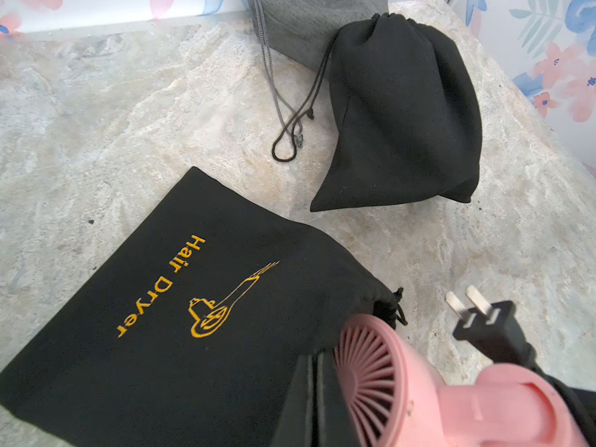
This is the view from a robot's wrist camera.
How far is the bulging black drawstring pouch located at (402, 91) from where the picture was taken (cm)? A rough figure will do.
24 cm
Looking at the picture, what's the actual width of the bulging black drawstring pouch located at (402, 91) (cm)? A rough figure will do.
15 cm
